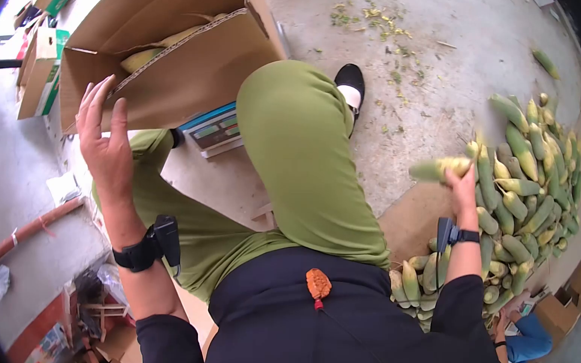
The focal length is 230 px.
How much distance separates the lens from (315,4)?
55.7 cm

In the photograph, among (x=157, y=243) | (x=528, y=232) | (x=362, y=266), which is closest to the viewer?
(x=157, y=243)

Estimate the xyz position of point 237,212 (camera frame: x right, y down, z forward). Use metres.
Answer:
(-0.176, 0.102, 0.753)

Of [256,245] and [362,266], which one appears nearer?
[362,266]

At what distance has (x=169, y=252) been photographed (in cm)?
27.8

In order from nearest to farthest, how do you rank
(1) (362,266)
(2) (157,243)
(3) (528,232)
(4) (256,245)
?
1. (2) (157,243)
2. (1) (362,266)
3. (4) (256,245)
4. (3) (528,232)

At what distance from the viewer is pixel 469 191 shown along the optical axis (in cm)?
38.5

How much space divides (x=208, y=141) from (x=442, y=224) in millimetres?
646

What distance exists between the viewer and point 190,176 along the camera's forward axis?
74.4 centimetres

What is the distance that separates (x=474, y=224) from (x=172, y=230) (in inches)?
20.96

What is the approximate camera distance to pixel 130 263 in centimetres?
22.4

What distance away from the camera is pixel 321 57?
594mm

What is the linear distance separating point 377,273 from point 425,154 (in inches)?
18.61

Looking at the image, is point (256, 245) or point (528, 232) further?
point (528, 232)

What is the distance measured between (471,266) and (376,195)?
0.396 meters

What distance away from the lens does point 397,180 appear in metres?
0.662

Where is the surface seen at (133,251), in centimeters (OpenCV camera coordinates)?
(-19.4, 8.5, 22.7)

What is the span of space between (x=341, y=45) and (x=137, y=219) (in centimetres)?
64.6

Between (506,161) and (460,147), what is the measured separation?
20.4 cm

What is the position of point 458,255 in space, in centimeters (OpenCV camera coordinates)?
(31.3, 14.4, 33.7)

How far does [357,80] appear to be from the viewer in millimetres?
560

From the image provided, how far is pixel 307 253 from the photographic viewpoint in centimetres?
31.9
